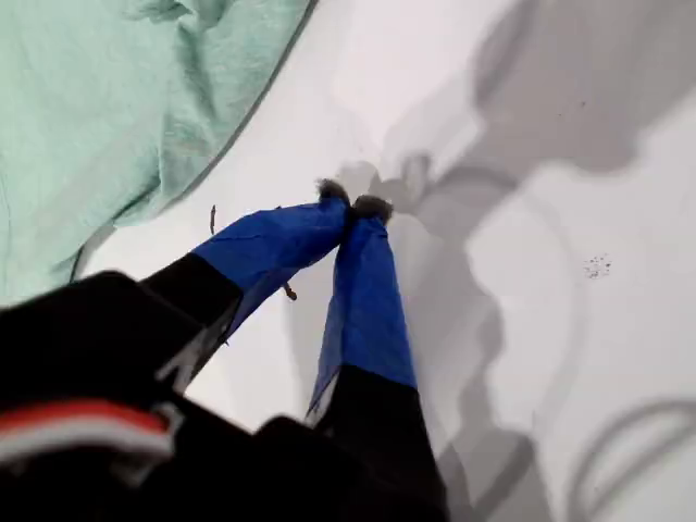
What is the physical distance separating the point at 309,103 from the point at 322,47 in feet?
0.07

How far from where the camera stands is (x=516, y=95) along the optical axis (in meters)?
0.18

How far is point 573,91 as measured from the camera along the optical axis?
17.0 centimetres

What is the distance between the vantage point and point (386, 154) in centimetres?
19.9

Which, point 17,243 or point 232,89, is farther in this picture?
point 17,243

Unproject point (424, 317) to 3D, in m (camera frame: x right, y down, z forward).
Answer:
(0.030, 0.021, 0.198)

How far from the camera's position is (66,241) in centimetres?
26.4

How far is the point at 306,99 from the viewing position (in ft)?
0.69

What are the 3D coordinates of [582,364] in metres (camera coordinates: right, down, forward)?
(0.077, 0.034, 0.175)

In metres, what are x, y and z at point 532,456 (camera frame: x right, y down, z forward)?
(0.064, 0.067, 0.185)

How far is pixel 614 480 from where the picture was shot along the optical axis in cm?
17.4

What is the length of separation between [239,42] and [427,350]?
0.450ft

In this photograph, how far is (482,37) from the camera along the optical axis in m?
0.18

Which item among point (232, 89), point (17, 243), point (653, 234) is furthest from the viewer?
point (17, 243)

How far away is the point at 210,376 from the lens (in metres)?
0.25

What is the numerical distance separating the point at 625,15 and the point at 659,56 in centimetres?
1.6

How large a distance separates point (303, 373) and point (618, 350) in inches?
4.72

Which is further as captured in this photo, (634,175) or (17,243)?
(17,243)

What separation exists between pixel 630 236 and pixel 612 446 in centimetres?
6.8

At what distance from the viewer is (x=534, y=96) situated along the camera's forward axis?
0.17 metres

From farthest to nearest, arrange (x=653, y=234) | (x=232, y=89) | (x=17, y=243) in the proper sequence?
(x=17, y=243), (x=232, y=89), (x=653, y=234)

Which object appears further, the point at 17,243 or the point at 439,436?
the point at 17,243
